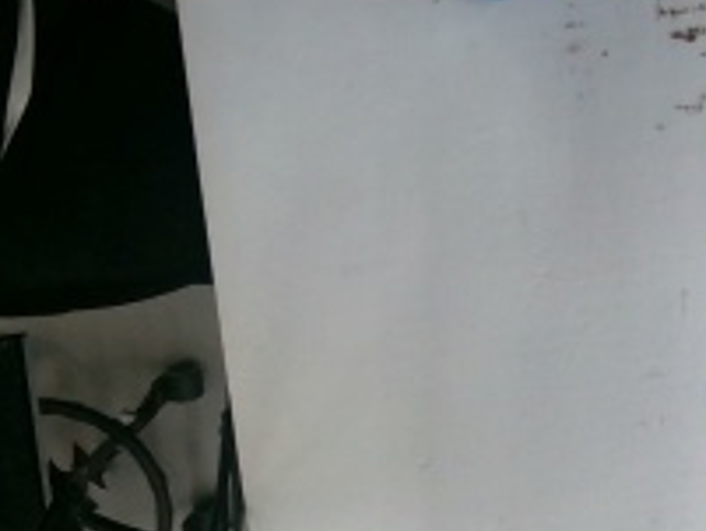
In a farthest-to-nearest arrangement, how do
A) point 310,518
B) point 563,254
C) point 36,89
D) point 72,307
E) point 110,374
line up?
1. point 110,374
2. point 72,307
3. point 36,89
4. point 310,518
5. point 563,254

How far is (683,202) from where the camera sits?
38.8 centimetres

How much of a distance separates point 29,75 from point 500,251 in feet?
0.952

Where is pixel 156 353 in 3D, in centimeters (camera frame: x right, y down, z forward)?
(-29.4, 13.1, 112.2)

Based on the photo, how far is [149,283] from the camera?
549 mm

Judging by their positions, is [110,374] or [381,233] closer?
[381,233]

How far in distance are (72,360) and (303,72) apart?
2.904 feet

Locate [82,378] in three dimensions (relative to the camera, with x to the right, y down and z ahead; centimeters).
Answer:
(-40.9, 17.0, 112.7)

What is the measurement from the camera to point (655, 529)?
1.392 ft

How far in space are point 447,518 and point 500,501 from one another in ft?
0.100

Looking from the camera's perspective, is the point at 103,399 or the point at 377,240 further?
the point at 103,399

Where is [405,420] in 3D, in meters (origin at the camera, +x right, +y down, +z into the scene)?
(0.028, 0.083, 0.406)

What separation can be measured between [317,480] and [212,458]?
0.773m

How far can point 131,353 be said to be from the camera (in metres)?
1.121

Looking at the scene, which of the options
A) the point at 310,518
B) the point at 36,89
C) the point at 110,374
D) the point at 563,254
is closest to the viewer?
the point at 563,254

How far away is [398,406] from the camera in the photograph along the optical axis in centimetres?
40.5

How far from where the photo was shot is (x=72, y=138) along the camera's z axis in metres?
0.492

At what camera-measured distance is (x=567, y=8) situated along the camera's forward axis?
36.9 centimetres

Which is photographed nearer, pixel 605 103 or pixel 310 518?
pixel 605 103

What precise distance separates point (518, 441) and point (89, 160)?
32.1cm

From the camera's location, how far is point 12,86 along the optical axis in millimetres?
440

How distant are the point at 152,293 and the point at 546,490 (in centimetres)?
30.9

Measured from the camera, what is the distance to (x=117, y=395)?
3.711 ft
